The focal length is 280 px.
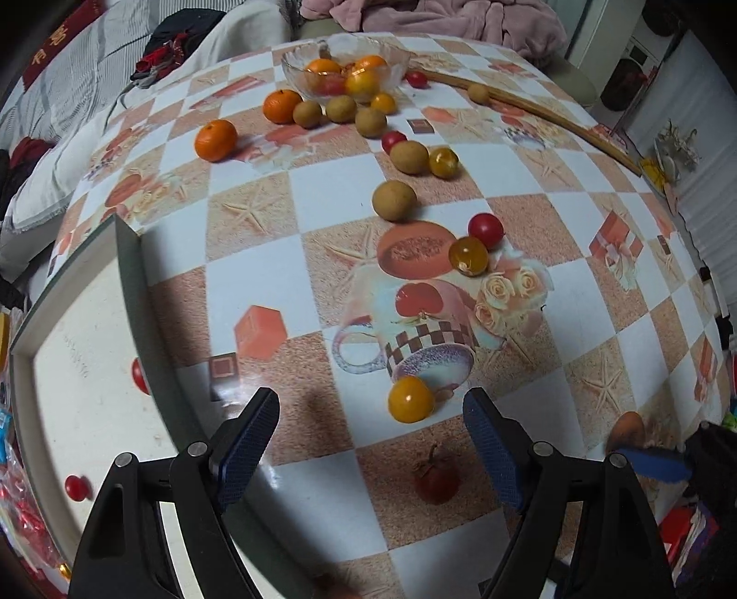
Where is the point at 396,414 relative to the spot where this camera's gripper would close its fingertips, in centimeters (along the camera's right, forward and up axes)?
(1.2, -0.8, -1.0)

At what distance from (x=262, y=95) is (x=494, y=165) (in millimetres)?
258

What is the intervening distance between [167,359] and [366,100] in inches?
10.27

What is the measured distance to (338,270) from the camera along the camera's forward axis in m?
0.158

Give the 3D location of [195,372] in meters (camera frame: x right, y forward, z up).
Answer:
(-0.100, 0.137, -0.033)

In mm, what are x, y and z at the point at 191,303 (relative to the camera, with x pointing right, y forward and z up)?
(-111, 150, 7)

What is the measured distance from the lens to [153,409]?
124 mm

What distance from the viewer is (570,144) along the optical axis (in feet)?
0.733

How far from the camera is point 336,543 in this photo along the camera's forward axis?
11.0 cm

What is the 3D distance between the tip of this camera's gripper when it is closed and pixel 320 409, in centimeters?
2.8

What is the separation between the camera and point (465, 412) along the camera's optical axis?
0.360ft

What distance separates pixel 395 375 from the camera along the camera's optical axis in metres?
0.141

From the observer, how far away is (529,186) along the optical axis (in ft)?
0.622

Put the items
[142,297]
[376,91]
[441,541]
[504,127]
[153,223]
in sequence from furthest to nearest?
[504,127] > [376,91] > [153,223] > [142,297] > [441,541]

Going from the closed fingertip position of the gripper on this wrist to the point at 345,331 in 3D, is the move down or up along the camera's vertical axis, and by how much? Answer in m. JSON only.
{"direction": "up", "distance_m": 0.026}

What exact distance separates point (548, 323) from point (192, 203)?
266mm

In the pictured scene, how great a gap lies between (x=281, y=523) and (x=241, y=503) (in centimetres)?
2.4

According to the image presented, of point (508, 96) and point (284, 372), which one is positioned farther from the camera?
point (508, 96)

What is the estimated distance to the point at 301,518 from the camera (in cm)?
11.5

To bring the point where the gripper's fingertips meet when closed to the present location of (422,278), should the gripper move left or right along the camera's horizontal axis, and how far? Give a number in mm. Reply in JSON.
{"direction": "right", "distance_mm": 29}

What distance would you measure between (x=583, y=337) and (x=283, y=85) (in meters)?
0.379

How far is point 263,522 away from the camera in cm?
11.2

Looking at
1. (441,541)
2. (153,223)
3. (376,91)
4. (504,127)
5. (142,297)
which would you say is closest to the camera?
(441,541)

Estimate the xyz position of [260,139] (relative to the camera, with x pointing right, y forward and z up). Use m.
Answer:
(-0.097, 0.200, 0.152)

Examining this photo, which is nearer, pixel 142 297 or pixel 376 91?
pixel 142 297

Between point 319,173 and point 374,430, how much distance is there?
0.171 m

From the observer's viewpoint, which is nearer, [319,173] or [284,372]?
[284,372]
